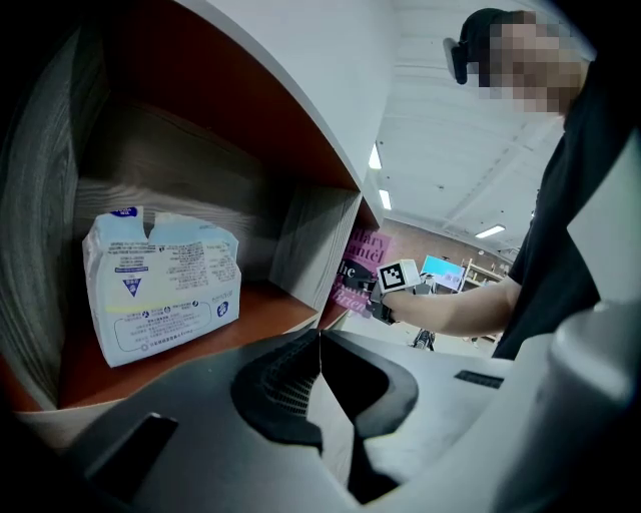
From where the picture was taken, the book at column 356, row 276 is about 17.4 inches away.
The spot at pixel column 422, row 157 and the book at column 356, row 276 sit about 103.2 inches from each other.
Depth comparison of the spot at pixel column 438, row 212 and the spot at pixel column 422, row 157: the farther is the spot at pixel column 438, row 212.
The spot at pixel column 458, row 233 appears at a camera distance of 147.5 inches.
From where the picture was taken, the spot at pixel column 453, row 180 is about 78.2 inches away.
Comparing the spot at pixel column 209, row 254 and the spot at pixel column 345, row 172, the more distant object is the spot at pixel column 345, row 172.
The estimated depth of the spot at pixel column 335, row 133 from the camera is 12.4 inches.
